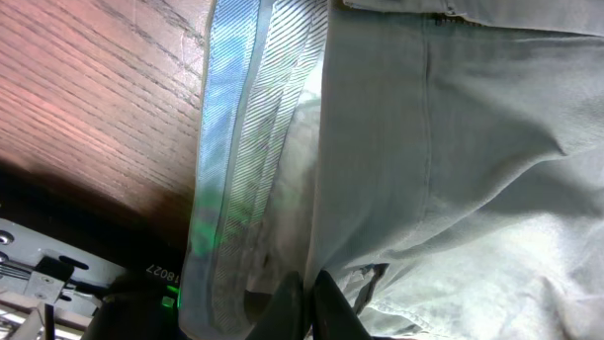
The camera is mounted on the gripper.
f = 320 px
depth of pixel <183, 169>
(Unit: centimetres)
17.3cm
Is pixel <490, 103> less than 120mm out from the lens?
no
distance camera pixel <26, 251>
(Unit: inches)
6.8in
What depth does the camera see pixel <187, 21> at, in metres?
0.131m
